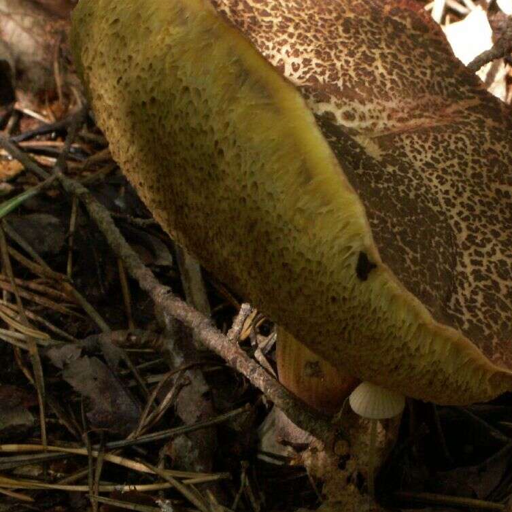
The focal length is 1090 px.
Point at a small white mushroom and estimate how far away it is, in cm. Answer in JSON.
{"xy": [374, 412], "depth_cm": 14.2}
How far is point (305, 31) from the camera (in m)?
0.149
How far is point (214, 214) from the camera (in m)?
0.124
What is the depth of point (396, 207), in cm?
13.3
